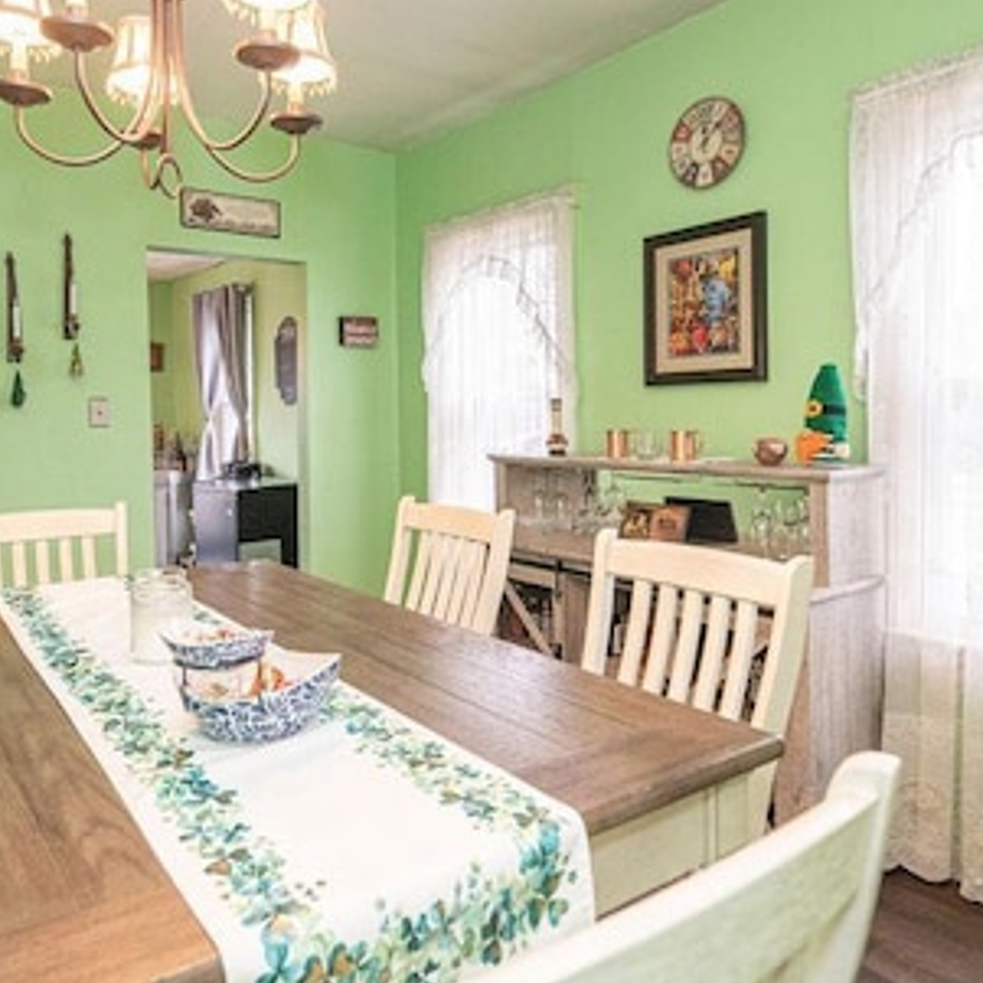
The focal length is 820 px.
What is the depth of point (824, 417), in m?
2.250
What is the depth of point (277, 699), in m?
1.097
